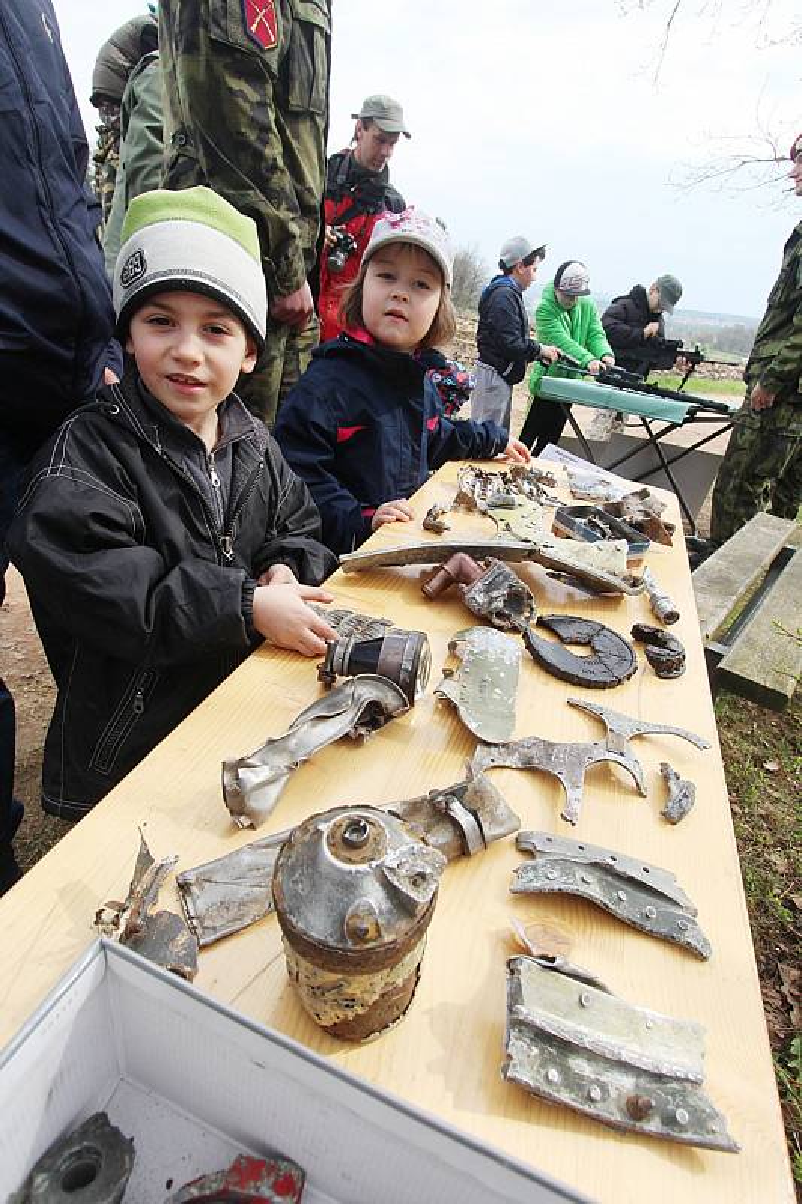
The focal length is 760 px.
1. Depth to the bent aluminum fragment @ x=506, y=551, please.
119.7 cm.
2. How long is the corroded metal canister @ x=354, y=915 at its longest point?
18.5 cm.
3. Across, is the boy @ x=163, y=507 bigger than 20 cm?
Yes.
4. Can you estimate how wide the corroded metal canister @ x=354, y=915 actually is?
12.0 cm.
